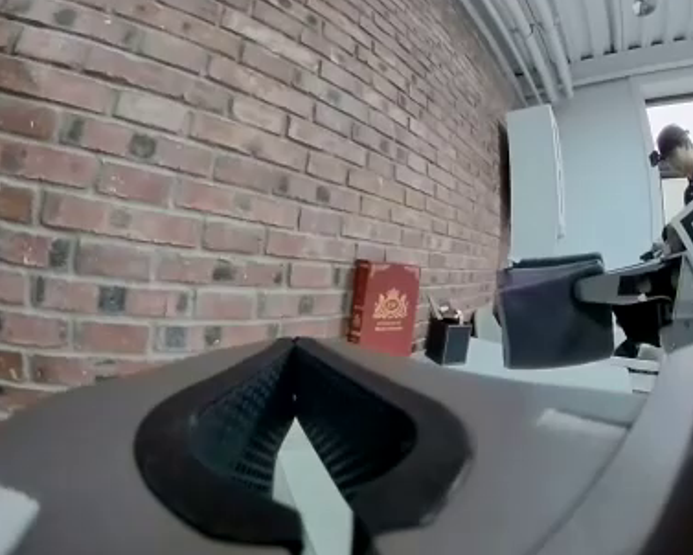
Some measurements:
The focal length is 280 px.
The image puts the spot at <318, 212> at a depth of 577mm.
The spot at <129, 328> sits 353mm from the camera.
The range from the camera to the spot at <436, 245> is 980mm.
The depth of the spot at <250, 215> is 465mm.
